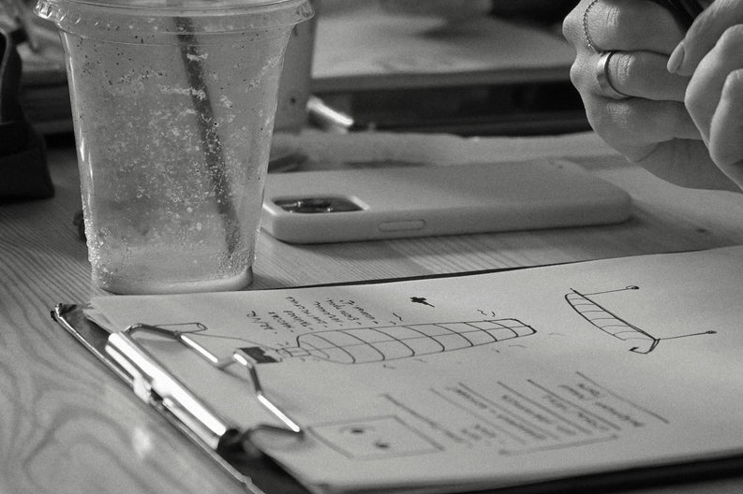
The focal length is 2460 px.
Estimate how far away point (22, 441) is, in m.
0.698
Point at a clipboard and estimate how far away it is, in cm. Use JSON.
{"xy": [572, 485], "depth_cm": 67.3}
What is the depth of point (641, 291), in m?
0.812
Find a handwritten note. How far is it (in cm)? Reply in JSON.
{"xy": [601, 365], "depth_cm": 74.4}
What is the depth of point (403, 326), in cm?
77.0
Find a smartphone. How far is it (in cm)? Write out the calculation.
Location: (438, 199)
Edge pixels: (261, 208), (627, 194)
Apparent size = sqrt((627 - 261)^2 + (208 - 194)^2) = 366 px
True size ≈ 13.5 cm
Depth = focal length * true size / apparent size = 2460 * 13.5 / 366 = 90.7 cm
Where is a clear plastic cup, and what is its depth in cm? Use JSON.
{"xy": [171, 110], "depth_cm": 79.7}
